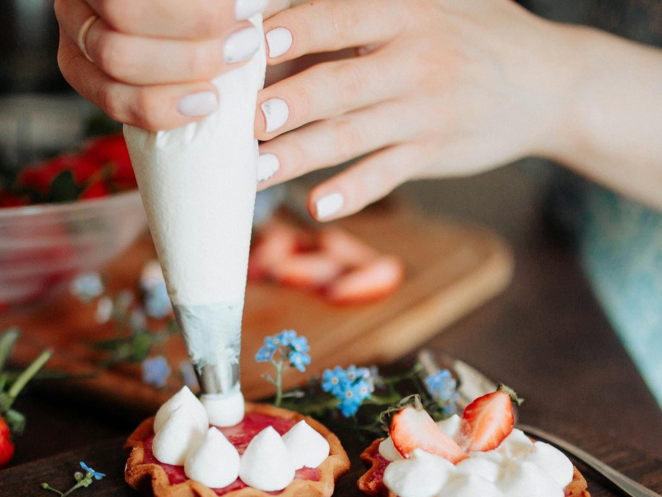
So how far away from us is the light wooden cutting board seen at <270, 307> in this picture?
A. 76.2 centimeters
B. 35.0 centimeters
A.

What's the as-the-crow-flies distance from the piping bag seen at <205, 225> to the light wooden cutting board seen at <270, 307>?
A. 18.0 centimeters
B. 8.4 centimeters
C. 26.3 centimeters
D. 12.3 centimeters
C.

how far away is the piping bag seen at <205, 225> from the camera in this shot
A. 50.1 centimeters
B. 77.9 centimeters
A.

